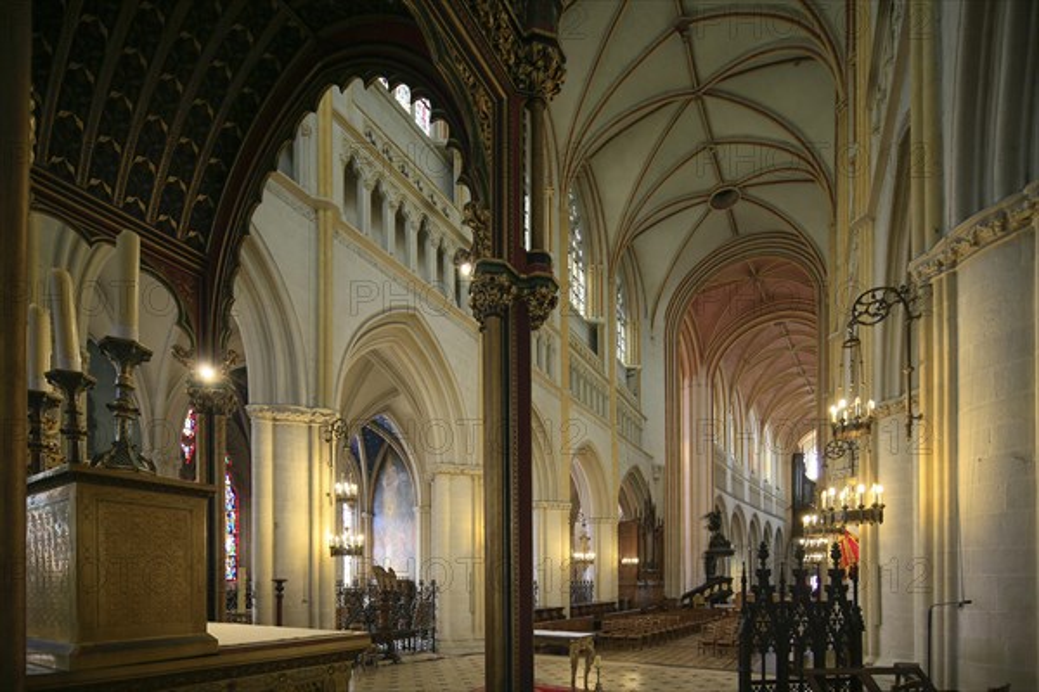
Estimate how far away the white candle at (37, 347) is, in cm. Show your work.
Edges: (38, 304), (38, 392)
Real size ≈ 39.8 cm
Size in the image = 392 - 304 = 88 px
Focal length ≈ 960 px
Distance = focal length × real size / size in the image = 960 × 39.8 / 88 = 434.2 cm
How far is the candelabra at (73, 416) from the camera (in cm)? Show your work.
Edges: (58, 368), (81, 463)
Real size ≈ 36.3 cm
Size in the image = √((81 - 58)² + (463 - 368)²) = 98 px
Distance = focal length × real size / size in the image = 960 × 36.3 / 98 = 355.6 cm
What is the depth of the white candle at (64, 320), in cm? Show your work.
Edges: (63, 269), (67, 371)
Real size ≈ 37.7 cm
Size in the image = √((67 - 63)² + (371 - 269)²) = 102 px
Distance = focal length × real size / size in the image = 960 × 37.7 / 102 = 354.8 cm
